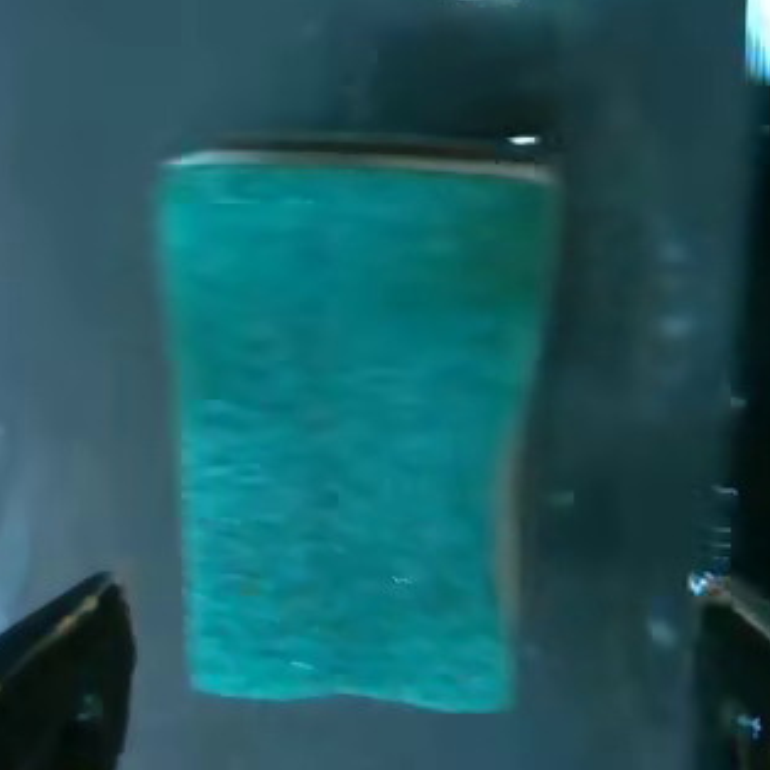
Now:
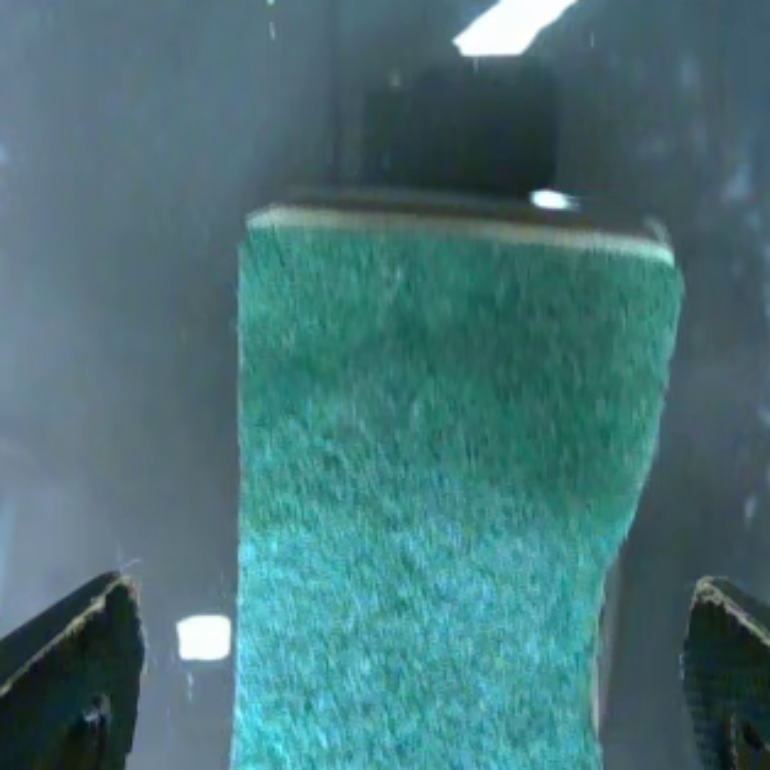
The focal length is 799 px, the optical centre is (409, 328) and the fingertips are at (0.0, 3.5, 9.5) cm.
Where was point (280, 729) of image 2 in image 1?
[229, 608]
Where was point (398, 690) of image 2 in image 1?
[329, 575]
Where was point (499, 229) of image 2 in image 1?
[392, 160]
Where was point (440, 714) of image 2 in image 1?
[367, 592]
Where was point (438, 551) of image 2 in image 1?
[356, 450]
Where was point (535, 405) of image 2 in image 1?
[431, 314]
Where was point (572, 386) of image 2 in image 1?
[462, 296]
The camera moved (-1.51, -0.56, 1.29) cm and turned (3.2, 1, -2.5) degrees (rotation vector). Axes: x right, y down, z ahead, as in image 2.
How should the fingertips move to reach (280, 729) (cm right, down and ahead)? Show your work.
Same point in image 1: (229, 608)
Lens distortion: small
Corrected for the turn = (229, 608) rotated by (-3.2, -1, 2.5) degrees = (197, 652)
Shift in x = 197 - 280 = -83 px
Pixels from centre = 197 - 409 = -212 px
Depth = (focal length · move right - pixels from centre · move ahead) / shift = (799 · (-1.51) - (-212) · 1.29) / (-83) = (-1206.49 - (-273.48)) / (-83) = -933.01 / (-83) = 11.2 cm
Right of the camera = (x - centre x) · depth / focal length = (280 - 409) · 11.2 / 799 = -1.8 cm
Down from the camera = (y - centre y) · depth / focal length = (729 - 328) · 11.2 / 799 = 5.6 cm
From the fingertips = (right, down, depth) - fingertips = (-1.8, 5.6, 11.2) - (0.0, 3.5, 9.5) = (-1.8, 2.1, 1.7) cm
Would closing now pinch that exact spot? no
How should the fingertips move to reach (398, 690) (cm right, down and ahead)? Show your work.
Same point in image 1: (329, 575)
Lens distortion: small
Corrected for the turn = (329, 575) rotated by (-3.2, -1, 2.5) degrees = (301, 621)
Shift in x = 301 - 398 = -97 px
Pixels from centre = 301 - 409 = -108 px
Depth = (focal length · move right - pixels from centre · move ahead) / shift = (799 · (-1.51) - (-108) · 1.29) / (-97) = (-1206.49 - (-139.32)) / (-97) = -1067.17 / (-97) = 11.0 cm
Right of the camera = (x - centre x) · depth / focal length = (398 - 409) · 11.0 / 799 = -0.2 cm
Down from the camera = (y - centre y) · depth / focal length = (690 - 328) · 11.0 / 799 = 5.0 cm
From the fingertips = (right, down, depth) - fingertips = (-0.2, 5.0, 11.0) - (0.0, 3.5, 9.5) = (-0.2, 1.5, 1.5) cm
Would closing now pinch that exact spot? no
